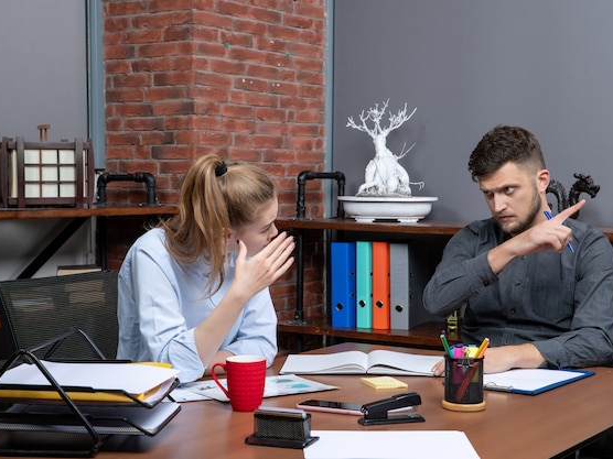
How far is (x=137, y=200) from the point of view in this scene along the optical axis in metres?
3.82

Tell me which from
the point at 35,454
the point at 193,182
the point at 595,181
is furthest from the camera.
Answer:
the point at 595,181

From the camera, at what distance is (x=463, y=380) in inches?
70.6

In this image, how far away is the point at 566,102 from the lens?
361 cm

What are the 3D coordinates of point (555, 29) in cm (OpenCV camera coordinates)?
(100, -81, 363)

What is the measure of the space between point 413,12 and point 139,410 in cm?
280

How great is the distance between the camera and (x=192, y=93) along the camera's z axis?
11.8ft

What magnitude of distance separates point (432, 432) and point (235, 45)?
7.98 ft

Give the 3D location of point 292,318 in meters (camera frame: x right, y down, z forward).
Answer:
(-0.06, 0.40, 4.07)

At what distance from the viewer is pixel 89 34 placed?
381 cm

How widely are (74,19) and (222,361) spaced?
2135 mm

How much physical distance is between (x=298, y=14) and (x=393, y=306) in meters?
1.38

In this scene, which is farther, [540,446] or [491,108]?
[491,108]

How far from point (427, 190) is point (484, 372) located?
76.5 inches

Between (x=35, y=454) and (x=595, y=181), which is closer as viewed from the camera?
(x=35, y=454)

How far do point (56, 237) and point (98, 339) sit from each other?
139cm

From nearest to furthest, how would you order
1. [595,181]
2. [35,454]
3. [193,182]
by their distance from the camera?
[35,454] → [193,182] → [595,181]

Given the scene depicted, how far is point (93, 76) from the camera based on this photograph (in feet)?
12.6

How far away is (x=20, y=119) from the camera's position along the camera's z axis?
354 centimetres

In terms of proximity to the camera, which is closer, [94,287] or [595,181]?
[94,287]

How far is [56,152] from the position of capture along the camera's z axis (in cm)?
330

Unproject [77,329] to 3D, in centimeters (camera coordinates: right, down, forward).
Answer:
(-47, 21, 186)

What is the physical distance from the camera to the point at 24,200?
321 cm
